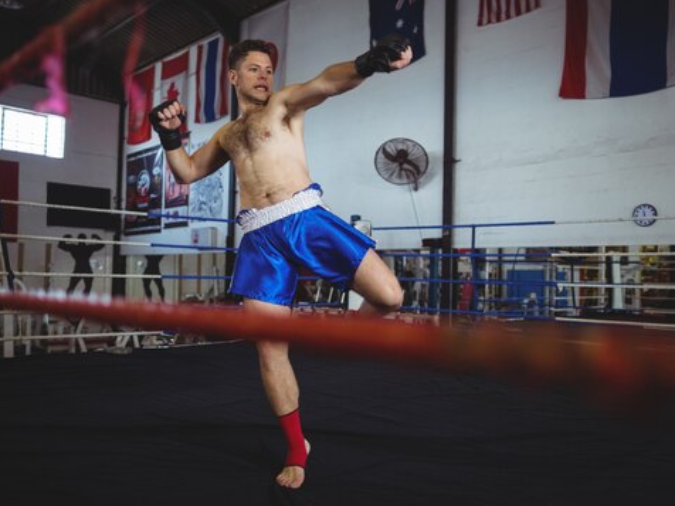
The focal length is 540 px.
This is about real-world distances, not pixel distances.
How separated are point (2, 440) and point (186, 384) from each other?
106 cm

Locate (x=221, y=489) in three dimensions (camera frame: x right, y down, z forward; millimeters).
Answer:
(-291, 597, 1369)

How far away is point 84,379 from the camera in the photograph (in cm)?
279

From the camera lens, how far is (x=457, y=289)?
17.6 ft

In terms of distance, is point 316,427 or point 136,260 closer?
point 316,427

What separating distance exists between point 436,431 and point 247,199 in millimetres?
1043

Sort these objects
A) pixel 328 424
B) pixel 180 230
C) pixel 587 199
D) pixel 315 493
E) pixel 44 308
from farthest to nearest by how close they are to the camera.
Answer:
1. pixel 180 230
2. pixel 587 199
3. pixel 328 424
4. pixel 315 493
5. pixel 44 308

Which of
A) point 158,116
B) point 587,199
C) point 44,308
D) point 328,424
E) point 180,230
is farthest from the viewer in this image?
point 180,230

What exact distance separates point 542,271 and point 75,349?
198 inches

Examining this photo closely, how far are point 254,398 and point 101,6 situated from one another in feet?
7.16

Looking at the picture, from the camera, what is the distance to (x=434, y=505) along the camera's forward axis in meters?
1.28

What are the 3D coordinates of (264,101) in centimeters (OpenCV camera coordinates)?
(-23, -49, 175)

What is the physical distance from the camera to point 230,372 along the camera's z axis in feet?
10.3

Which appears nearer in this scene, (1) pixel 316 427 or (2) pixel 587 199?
(1) pixel 316 427

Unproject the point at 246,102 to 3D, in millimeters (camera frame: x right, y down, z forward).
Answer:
(-296, -487, 1777)

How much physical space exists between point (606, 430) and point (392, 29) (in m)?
4.98

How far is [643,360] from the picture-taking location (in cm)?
28

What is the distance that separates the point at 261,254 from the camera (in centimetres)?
164

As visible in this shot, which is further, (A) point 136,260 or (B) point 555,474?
(A) point 136,260

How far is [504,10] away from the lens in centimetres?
508

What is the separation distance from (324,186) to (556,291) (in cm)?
296

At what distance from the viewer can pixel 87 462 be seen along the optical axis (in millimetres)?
1536

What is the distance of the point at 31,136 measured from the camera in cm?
933
